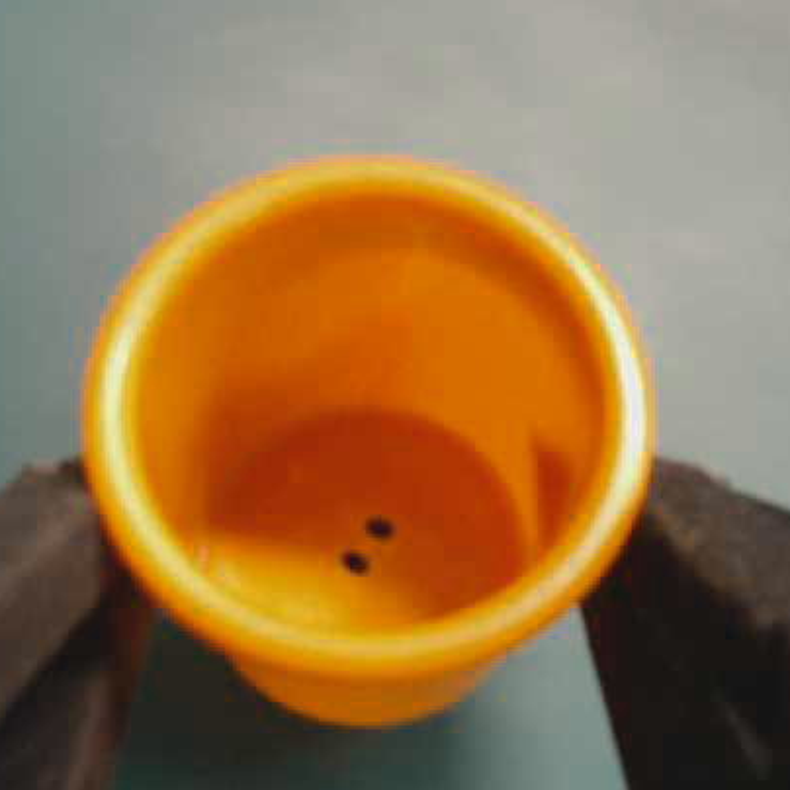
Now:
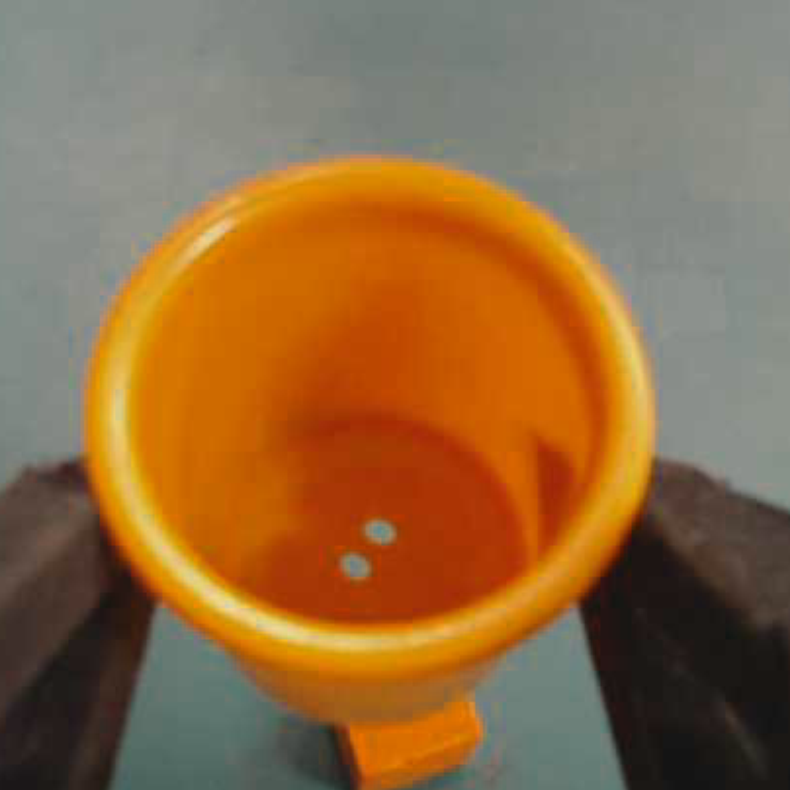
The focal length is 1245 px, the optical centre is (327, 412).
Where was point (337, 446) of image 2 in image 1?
moved
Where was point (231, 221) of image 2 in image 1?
moved
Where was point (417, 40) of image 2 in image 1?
out of view
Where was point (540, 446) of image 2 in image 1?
moved
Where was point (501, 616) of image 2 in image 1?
moved
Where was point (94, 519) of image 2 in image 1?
on the gripper
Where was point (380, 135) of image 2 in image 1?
out of view
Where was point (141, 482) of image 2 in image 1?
moved
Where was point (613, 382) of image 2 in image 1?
moved
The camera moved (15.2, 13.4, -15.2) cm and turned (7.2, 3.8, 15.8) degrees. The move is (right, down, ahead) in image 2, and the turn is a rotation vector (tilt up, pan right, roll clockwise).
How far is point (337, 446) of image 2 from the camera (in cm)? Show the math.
Same point in image 1: it moved, so can't triangulate
Depth by eye ≈ 16.2 cm
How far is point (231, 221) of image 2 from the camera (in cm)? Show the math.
Same point in image 1: it moved, so can't triangulate
Depth by eye ≈ 12.7 cm
